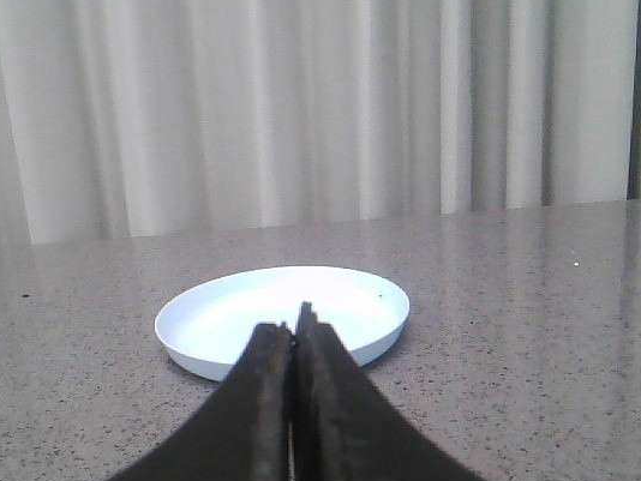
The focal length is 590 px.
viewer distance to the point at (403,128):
77.0 cm
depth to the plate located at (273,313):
48.0 cm
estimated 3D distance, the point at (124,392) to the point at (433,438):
19.2 cm
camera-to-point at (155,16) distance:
71.3 cm
